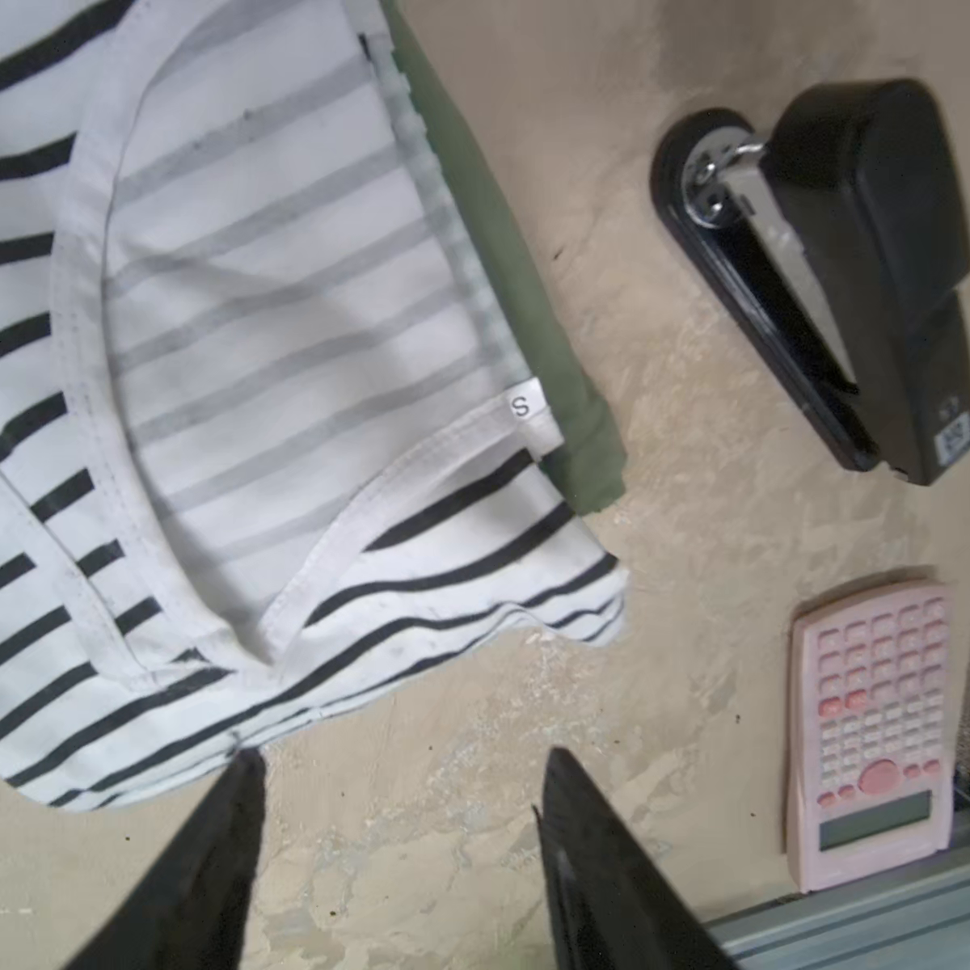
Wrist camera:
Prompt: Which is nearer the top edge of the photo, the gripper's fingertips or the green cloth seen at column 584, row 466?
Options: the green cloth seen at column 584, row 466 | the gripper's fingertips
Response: the green cloth seen at column 584, row 466

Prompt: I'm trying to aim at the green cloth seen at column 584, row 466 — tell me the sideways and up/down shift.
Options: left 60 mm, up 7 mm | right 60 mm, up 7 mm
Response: right 60 mm, up 7 mm

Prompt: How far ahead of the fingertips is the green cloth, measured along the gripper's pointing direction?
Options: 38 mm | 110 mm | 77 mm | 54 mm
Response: 110 mm

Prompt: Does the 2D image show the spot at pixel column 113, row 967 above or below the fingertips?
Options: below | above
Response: below

